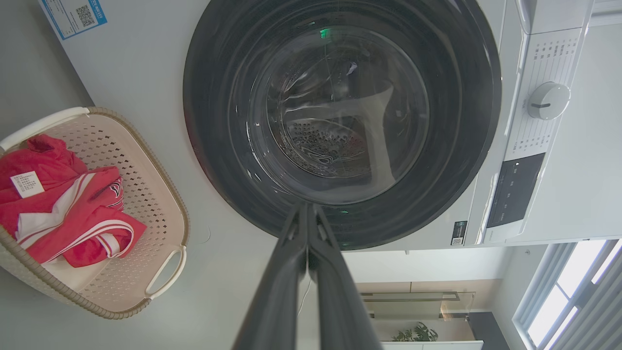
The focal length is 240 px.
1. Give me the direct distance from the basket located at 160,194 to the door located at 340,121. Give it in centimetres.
35.2 cm.
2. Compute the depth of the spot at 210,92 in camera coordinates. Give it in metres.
0.337 m.
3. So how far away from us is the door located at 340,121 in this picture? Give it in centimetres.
42.1 cm.
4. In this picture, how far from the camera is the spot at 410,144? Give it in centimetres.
38.7 cm.
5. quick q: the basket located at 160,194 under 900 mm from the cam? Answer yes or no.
Yes.
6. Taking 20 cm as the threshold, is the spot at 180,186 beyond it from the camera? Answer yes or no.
Yes.
